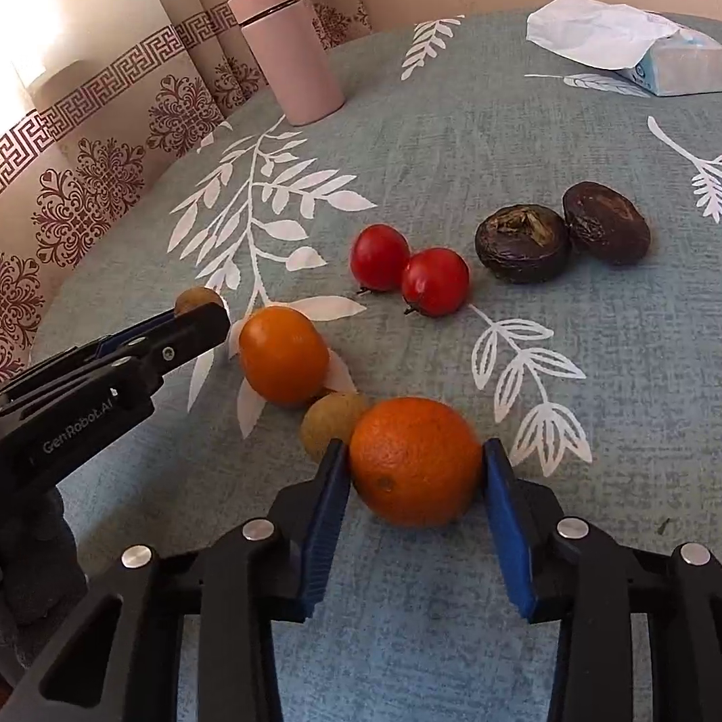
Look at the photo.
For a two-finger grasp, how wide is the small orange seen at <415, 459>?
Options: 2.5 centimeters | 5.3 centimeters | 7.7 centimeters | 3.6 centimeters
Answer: 3.6 centimeters
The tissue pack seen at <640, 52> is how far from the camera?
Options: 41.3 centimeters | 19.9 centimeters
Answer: 19.9 centimeters
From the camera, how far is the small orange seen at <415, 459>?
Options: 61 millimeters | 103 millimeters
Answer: 103 millimeters
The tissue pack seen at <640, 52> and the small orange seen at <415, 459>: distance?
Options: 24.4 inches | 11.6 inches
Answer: 11.6 inches
